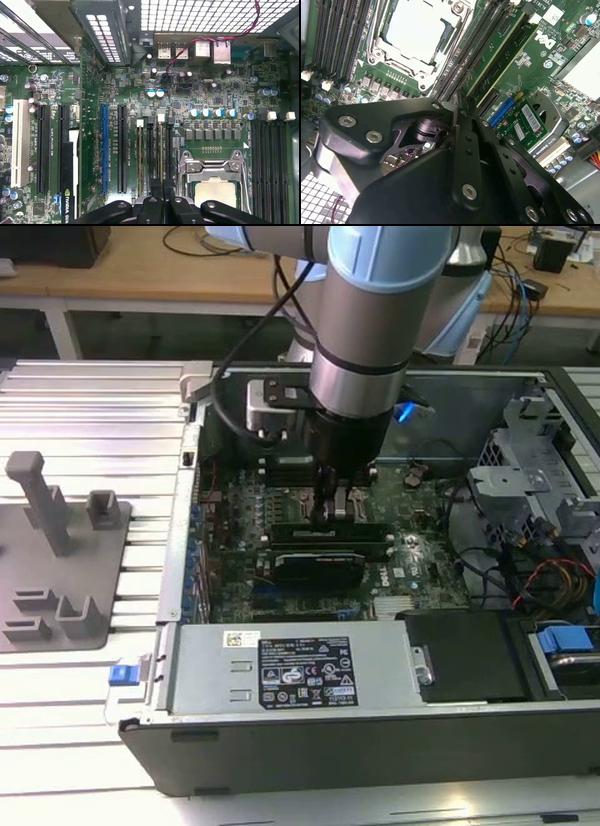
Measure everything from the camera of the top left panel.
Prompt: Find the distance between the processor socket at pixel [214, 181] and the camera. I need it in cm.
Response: roughly 19.3cm

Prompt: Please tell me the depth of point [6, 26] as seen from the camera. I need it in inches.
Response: roughly 4.9in

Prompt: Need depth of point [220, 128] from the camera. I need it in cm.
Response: roughly 20.4cm

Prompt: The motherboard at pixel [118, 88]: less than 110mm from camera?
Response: no

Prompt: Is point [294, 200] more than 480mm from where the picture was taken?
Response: no

